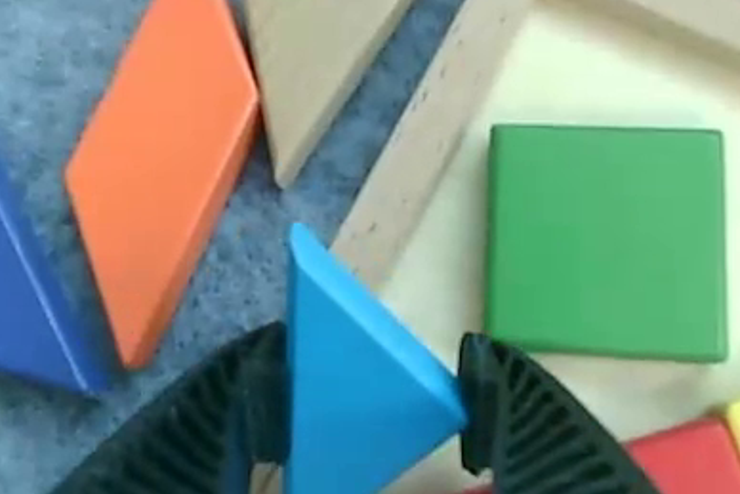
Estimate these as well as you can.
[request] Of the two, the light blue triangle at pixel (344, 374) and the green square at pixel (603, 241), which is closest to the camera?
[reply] light blue triangle
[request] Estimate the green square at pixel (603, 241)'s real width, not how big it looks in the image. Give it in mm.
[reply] 35
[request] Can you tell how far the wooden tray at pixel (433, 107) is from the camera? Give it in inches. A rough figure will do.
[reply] 5
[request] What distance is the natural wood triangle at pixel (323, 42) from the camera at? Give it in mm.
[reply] 143
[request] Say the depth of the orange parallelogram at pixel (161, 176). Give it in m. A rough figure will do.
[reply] 0.14
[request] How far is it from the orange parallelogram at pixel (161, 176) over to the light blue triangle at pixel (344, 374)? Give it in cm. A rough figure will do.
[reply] 5
